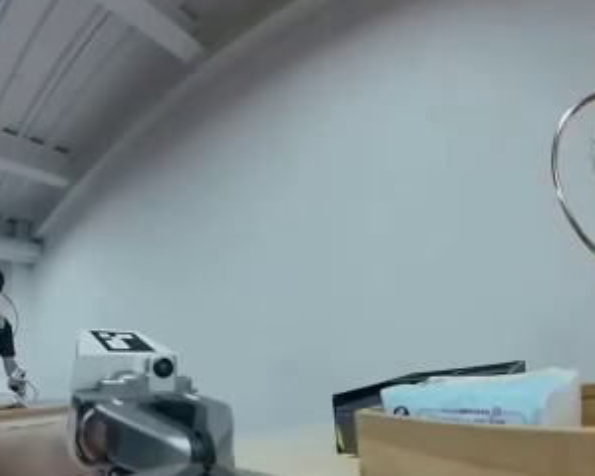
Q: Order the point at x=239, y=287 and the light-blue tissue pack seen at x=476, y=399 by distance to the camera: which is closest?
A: The light-blue tissue pack seen at x=476, y=399 is nearer the lens.
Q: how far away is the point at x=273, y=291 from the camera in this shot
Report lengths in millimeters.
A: Close to 1443 millimeters.
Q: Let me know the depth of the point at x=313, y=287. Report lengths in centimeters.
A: Maybe 136 centimeters.
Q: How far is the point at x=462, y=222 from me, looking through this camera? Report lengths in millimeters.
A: 1179 millimeters from the camera.
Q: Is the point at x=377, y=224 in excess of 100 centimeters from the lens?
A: yes
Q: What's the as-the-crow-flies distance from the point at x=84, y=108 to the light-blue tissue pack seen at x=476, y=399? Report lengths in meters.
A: Roughly 3.27 meters.
